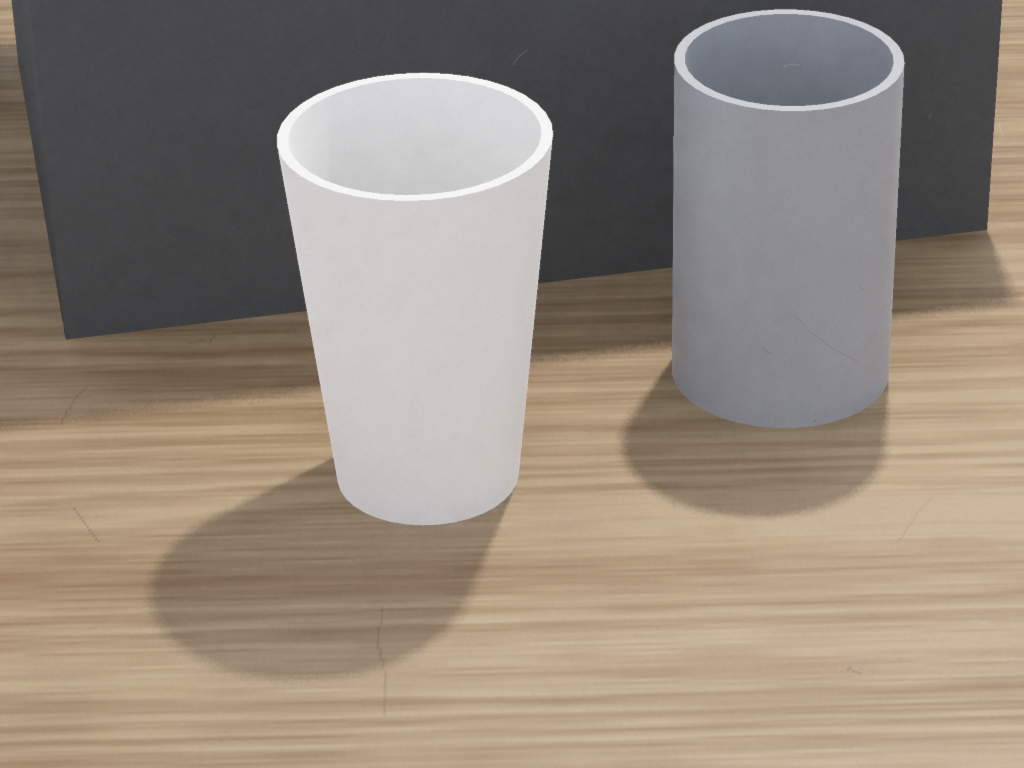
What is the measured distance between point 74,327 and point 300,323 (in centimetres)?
7.0

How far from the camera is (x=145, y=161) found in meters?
0.985

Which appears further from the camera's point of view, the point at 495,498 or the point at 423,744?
the point at 495,498

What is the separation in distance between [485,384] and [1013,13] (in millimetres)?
382

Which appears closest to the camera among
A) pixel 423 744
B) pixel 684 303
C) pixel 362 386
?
pixel 423 744

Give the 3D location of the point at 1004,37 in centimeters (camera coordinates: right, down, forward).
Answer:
(17.9, -12.6, 118.1)

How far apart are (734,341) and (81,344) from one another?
0.207 m

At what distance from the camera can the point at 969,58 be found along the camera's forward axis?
1025 millimetres

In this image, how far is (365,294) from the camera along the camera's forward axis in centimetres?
87.5

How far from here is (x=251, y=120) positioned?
0.985 metres

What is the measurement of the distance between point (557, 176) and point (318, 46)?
90mm

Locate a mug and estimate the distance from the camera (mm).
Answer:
(784, 215), 922 mm

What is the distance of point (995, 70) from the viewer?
1.029m

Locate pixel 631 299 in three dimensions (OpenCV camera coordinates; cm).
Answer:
(3.8, -2.7, 102.6)

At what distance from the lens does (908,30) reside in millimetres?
1015

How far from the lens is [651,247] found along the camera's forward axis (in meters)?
1.037

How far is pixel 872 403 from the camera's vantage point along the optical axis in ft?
3.185

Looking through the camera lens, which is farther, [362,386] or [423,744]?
[362,386]
